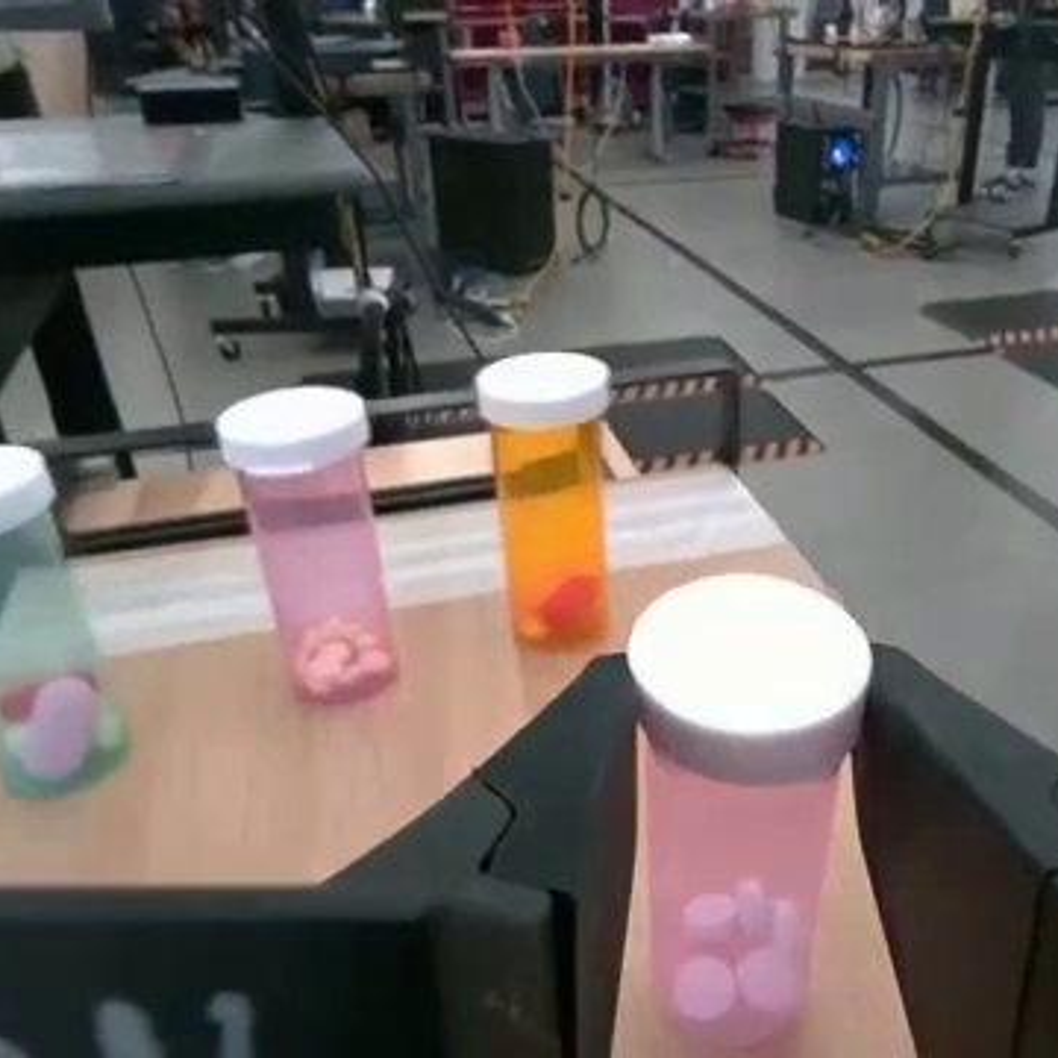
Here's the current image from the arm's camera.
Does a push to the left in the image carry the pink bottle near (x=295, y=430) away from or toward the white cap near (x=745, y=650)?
Away from
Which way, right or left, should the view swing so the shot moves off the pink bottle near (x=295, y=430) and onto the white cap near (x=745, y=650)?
Right
